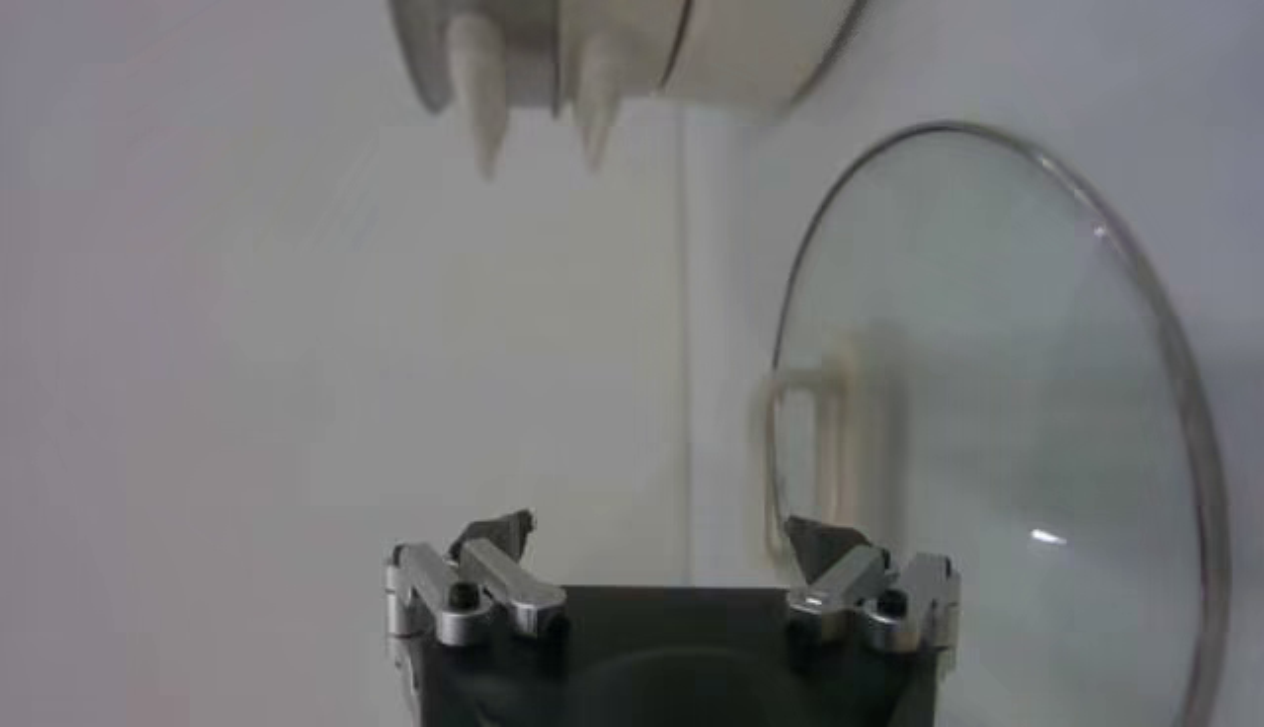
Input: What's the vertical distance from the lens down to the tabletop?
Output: around 7.6 inches
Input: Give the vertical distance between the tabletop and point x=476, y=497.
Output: around 8.8 inches
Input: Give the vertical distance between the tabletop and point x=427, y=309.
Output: around 10.2 inches
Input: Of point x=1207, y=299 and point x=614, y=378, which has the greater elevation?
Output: point x=614, y=378
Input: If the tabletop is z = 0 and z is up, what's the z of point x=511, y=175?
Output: around 6.6 inches
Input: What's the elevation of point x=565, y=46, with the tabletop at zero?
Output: around 6.1 inches
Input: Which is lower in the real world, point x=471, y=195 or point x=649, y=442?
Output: point x=649, y=442
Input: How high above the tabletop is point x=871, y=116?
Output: around 0.0 inches
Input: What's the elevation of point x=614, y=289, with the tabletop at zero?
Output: around 2.7 inches
